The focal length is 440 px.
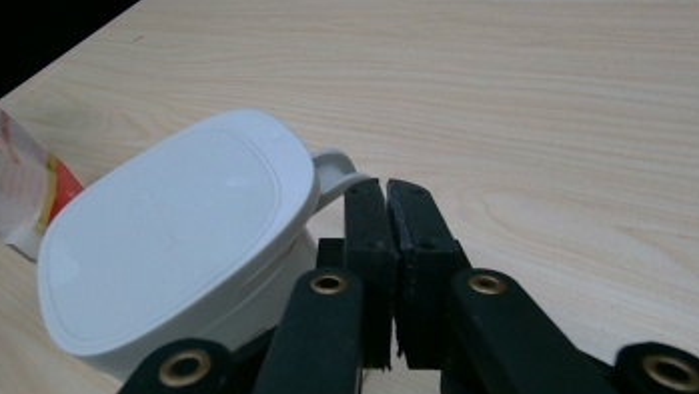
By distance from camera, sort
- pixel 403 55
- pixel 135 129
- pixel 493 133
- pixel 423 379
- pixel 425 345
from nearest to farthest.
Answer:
pixel 425 345
pixel 423 379
pixel 493 133
pixel 403 55
pixel 135 129

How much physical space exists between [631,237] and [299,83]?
0.885ft

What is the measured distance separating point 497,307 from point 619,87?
10.78 inches

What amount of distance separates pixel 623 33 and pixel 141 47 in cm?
49.8

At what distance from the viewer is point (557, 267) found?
0.211m

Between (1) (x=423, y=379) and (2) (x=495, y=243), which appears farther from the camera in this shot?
(2) (x=495, y=243)

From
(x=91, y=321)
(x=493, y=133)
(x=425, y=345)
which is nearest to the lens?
(x=425, y=345)

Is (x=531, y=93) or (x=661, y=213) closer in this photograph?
(x=661, y=213)

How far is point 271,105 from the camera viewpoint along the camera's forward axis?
14.29 inches

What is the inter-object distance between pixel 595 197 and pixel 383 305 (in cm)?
19.5

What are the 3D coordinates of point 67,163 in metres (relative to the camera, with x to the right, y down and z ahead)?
(-0.253, -0.031, 0.385)

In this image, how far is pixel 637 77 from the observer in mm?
279

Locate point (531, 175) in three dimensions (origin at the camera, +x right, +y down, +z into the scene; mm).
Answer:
(105, -13, 250)

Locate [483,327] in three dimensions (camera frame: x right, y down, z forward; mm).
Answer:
(19, 18, 62)

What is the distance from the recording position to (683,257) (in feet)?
0.654

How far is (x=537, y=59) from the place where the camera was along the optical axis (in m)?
0.317

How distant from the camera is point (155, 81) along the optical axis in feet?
1.464

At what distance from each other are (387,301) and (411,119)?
9.50 inches

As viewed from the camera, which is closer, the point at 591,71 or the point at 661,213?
the point at 661,213

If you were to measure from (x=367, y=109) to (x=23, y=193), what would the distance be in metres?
0.221

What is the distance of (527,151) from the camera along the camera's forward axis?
26.2cm

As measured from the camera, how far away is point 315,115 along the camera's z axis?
1.109 ft

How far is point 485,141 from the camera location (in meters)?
0.276
